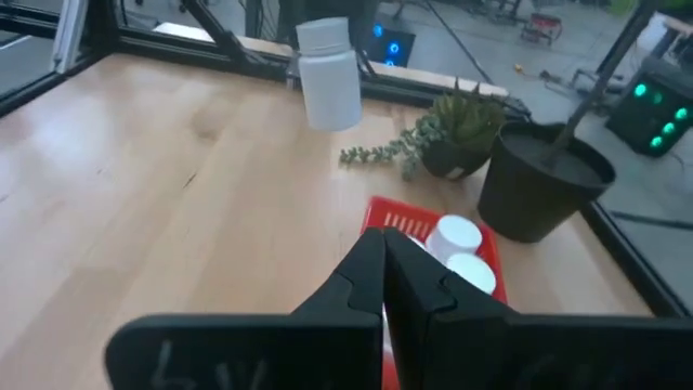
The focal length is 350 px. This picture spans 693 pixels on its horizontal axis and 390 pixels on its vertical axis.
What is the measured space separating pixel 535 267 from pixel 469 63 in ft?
11.933

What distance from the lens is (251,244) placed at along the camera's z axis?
32.2 cm

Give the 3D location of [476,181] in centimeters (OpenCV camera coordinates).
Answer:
(17.6, -1.7, 47.1)

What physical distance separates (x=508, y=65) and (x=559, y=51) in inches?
50.24

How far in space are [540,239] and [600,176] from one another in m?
0.089

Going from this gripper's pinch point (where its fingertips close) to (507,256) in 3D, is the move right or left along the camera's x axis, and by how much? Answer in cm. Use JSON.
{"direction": "right", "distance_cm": 16.1}

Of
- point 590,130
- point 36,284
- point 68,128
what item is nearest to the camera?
point 36,284

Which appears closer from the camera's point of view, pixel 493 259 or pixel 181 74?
pixel 493 259

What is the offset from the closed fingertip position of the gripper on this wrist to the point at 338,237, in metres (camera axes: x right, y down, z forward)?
(-0.018, 0.024, 0.239)

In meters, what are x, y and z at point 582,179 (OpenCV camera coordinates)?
(0.238, -0.015, 0.352)

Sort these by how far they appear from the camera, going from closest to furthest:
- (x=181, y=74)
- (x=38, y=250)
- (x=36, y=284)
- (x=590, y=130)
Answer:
(x=36, y=284), (x=38, y=250), (x=181, y=74), (x=590, y=130)

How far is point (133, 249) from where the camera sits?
0.294 metres

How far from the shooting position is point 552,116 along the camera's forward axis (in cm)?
308.0

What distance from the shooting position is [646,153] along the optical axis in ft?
9.207

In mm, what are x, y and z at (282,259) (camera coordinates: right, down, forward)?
(-57, 58, 315)

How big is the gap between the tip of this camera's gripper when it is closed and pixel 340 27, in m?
0.170

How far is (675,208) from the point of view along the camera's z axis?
2.234 metres

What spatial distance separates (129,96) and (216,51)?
17.8 centimetres

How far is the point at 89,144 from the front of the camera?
0.387 m

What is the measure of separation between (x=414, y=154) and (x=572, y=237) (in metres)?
0.212

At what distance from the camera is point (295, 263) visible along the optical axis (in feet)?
1.028

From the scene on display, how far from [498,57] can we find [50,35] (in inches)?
169.02

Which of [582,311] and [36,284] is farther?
[582,311]

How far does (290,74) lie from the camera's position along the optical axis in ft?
1.882

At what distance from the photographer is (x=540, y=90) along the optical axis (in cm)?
350.9

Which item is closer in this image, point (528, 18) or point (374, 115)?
point (374, 115)

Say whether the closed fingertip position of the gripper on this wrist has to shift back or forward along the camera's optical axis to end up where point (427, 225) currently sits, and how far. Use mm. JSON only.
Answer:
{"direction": "forward", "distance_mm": 211}
